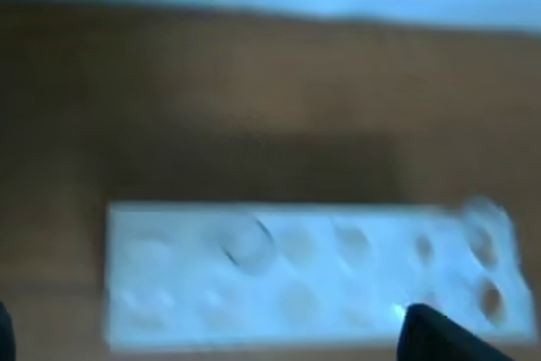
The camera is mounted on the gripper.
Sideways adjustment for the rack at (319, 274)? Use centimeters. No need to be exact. right 4 cm
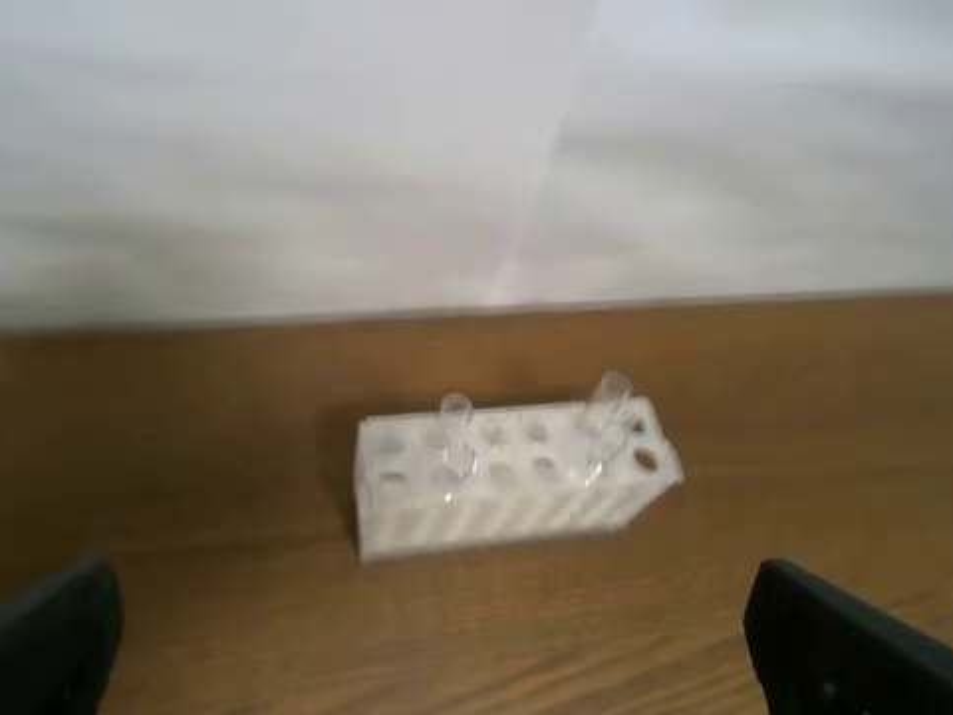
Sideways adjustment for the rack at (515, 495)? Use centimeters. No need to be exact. right 3 cm
